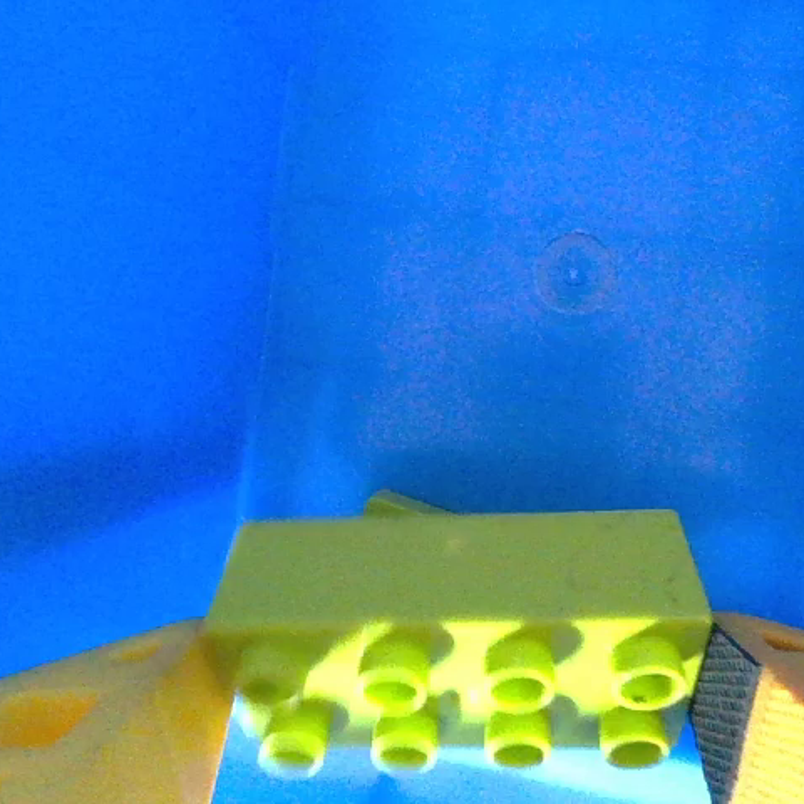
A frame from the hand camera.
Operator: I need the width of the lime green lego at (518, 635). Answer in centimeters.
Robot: 3.4cm
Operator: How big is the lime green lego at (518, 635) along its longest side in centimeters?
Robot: 6.4cm
